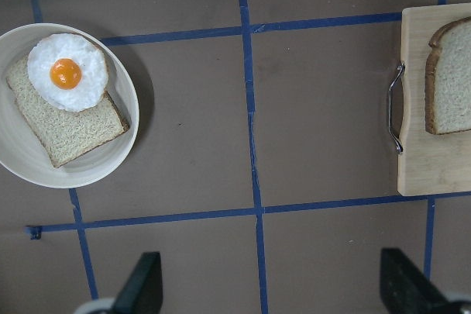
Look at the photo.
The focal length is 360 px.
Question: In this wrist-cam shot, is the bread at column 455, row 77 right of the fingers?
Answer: Yes

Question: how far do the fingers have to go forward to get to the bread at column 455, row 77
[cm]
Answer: Estimated 27.7 cm.

